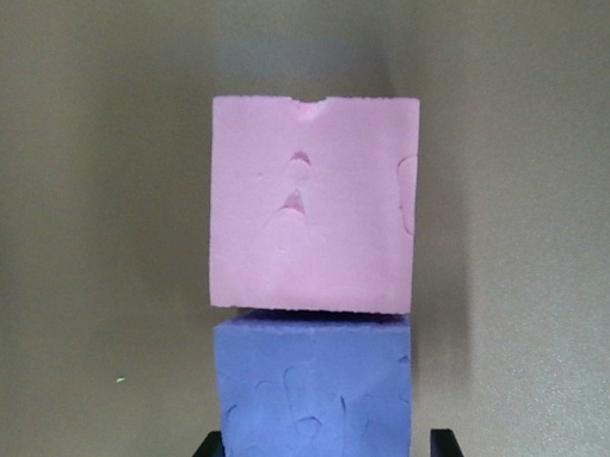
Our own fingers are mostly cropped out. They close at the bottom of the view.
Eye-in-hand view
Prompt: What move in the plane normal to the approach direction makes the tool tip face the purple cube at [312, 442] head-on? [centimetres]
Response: left 0.4, up 1.3

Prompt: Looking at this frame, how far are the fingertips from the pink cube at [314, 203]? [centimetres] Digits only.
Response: 8.7

